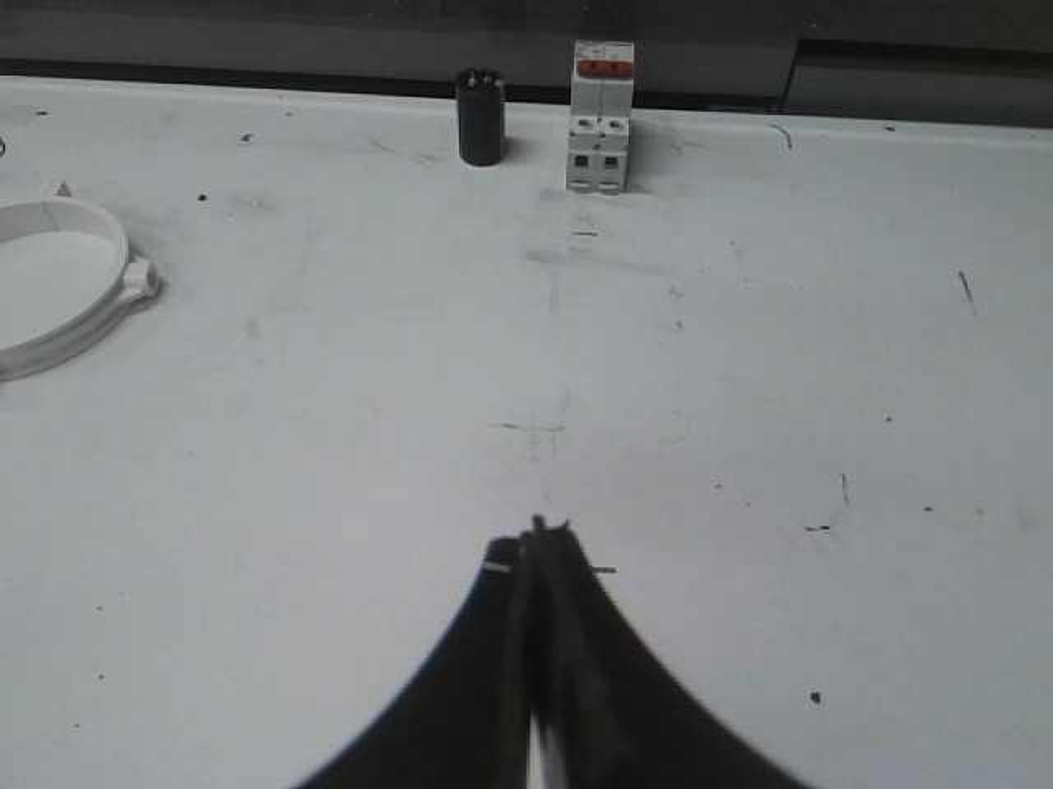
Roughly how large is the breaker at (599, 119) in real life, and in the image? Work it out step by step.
True span ≈ 8.5 cm
Edges: (595, 189), (604, 41)
Span in pixels = √((604 − 595)² + (189 − 41)²) = 148 px
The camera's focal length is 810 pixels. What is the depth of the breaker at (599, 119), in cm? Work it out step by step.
Depth = focal length × true span ÷ span in pixels = 810 × 8.5 ÷ 148 = 46.5 cm
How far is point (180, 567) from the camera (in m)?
0.34
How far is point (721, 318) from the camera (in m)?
0.44
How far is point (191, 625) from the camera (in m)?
0.33
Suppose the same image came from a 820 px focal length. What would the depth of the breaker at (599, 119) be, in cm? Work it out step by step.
Depth = focal length × true span ÷ span in pixels = 820 × 8.5 ÷ 148 = 47.1 cm
